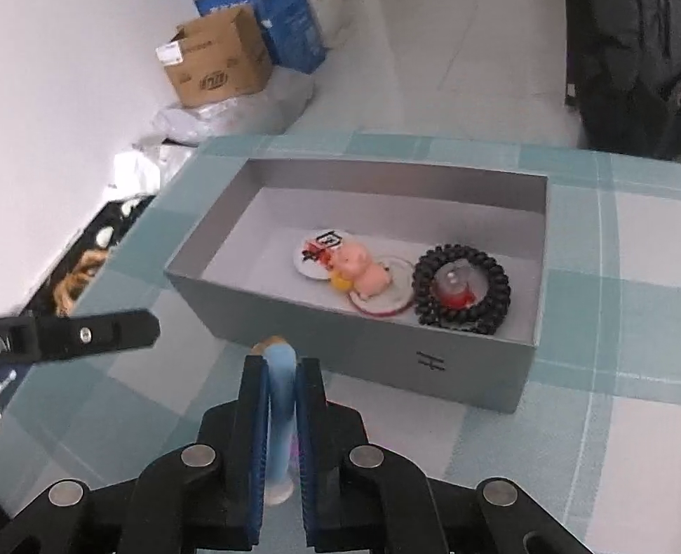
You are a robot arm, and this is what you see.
Prompt: Depth estimate for the point at (x=90, y=130), please.
Response: 94.2 centimetres

Prompt: For my depth test, please say which of the point at (x=544, y=357) and the point at (x=345, y=528) is the farther object.
Response: The point at (x=544, y=357)

Prompt: Give me the depth of the point at (x=124, y=402).
Response: 23.3 centimetres

Prompt: Taking 10 centimetres as the threshold, is the point at (x=485, y=288) beyond it from the camera?
Response: Yes

Prompt: Quick one: depth of the point at (x=177, y=5)?
Response: 106.4 centimetres

Prompt: depth of the point at (x=317, y=484)
Response: 7.5 centimetres

